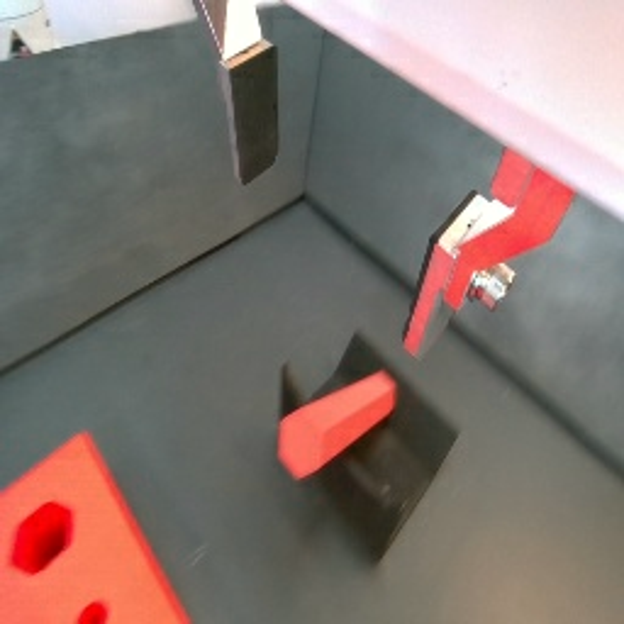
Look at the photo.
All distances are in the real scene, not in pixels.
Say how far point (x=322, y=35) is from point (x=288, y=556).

21.6 in.

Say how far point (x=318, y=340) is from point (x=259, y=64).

12.5 in.

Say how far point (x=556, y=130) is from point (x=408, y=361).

14.4 in.

